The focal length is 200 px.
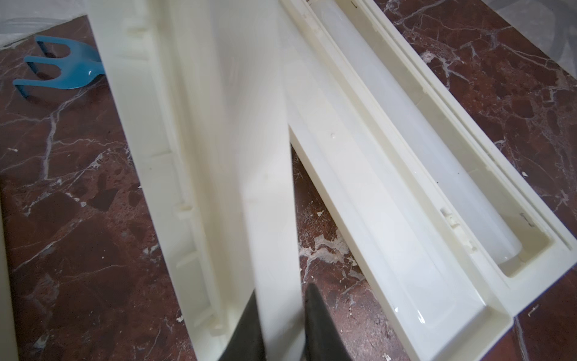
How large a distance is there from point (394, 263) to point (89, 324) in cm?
27.8

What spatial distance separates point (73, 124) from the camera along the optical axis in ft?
0.811

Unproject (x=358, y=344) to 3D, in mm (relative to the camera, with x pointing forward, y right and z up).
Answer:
(201, 69, -150)

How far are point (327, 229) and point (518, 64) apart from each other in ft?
1.306

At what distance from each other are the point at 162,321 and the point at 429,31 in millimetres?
516

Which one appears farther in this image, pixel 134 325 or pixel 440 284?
pixel 134 325

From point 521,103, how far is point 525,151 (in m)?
0.075

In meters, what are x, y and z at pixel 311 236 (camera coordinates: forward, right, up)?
(0.227, 0.026, -0.058)

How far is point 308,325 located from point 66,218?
0.286m

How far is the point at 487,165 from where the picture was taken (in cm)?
17.8

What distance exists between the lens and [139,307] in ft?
0.650

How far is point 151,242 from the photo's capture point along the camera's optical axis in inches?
8.48

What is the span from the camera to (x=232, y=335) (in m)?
0.066

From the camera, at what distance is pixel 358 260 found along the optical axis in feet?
0.476

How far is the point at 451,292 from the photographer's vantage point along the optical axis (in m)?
0.149

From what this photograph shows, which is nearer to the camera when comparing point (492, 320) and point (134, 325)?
point (492, 320)

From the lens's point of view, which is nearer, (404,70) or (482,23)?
(404,70)

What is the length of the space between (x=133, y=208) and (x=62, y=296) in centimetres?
9.5

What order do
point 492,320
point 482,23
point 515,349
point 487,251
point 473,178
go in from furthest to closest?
point 482,23
point 515,349
point 473,178
point 487,251
point 492,320

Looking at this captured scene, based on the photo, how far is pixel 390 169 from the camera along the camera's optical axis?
6.85 inches

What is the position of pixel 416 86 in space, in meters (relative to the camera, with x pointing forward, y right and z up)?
(0.207, 0.129, 0.089)

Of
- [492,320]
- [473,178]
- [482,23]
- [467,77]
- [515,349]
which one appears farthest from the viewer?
[482,23]

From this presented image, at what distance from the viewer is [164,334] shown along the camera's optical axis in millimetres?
193
